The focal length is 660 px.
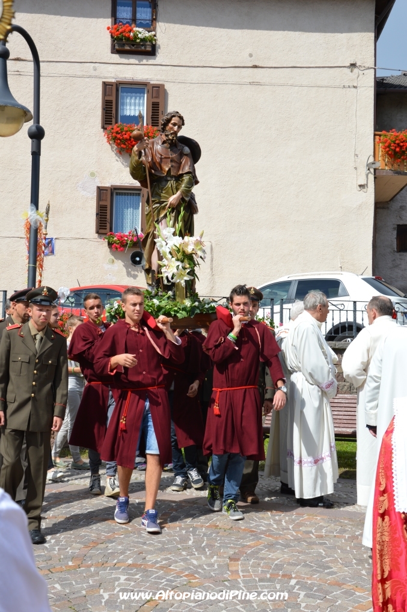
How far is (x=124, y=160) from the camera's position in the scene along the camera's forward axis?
18484mm

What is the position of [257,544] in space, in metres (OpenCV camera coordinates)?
(0.43, 1.88, 5.23)

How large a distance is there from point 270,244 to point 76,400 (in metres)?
11.1

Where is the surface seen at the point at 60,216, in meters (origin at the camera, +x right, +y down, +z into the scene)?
(-3.94, -2.48, 18.30)

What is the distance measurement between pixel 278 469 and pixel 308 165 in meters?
12.7

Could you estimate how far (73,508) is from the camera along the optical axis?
628 cm

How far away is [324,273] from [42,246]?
22.2 feet

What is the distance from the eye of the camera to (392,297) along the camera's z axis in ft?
40.9

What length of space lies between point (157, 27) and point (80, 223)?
230 inches

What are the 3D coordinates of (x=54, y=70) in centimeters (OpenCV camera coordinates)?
(-409, -646, 1822)

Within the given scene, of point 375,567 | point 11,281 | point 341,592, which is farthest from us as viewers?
point 11,281

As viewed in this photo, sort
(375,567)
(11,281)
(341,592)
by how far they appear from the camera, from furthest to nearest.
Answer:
(11,281) → (341,592) → (375,567)

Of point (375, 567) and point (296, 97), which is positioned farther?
point (296, 97)

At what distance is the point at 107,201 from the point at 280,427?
486 inches

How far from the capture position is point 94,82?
1836cm

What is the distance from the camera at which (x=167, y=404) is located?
19.2ft

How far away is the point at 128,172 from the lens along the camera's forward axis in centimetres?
1855

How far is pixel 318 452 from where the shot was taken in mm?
6578

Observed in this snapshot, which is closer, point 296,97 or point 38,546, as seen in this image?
point 38,546

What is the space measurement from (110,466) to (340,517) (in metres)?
2.31

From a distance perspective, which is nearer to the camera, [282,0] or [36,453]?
[36,453]

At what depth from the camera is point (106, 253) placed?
18281mm

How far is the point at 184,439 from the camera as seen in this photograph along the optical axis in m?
6.85
